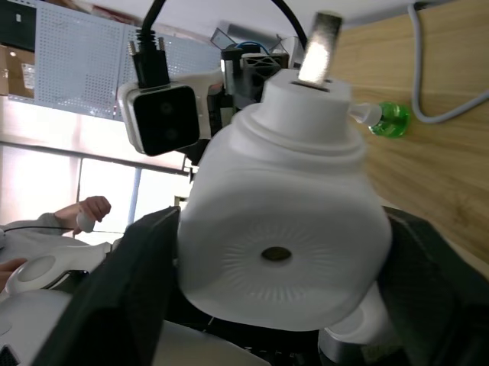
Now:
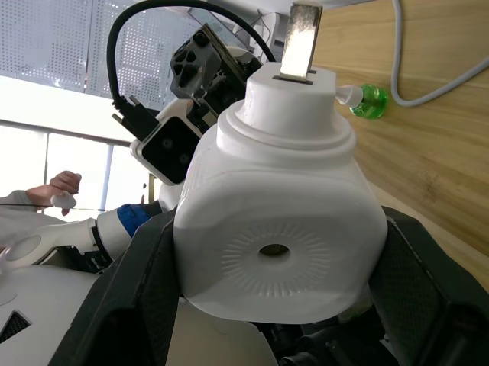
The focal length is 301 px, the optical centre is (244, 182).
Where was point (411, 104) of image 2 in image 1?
[434, 120]
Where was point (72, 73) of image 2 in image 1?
[103, 101]
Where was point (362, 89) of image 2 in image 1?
[381, 107]
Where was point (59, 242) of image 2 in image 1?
[72, 265]
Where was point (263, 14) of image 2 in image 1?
[283, 38]
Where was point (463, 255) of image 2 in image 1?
out of view
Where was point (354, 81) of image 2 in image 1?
[373, 99]
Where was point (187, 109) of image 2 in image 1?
moved
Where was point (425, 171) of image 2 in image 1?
[454, 193]
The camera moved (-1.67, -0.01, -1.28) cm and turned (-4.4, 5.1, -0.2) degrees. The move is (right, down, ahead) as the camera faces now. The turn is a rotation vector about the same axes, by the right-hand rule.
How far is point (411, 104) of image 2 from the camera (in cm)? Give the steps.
In image 1: (434, 120)
Lens distortion: small
With the camera's turn undone = (434, 120) rotated by (4.4, -5.1, 0.2) degrees = (402, 100)
Disparity in x = 402 − 411 = -9 px, too small to triangulate
Depth by eye ≈ 35.8 cm
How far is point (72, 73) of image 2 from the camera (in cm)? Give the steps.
In image 1: (103, 101)
Lens distortion: small
With the camera's turn undone = (103, 101) rotated by (4.4, -5.1, 0.2) degrees = (65, 70)
Disparity in x = 65 − 72 = -7 px, too small to triangulate
Depth by eye ≈ 115.7 cm
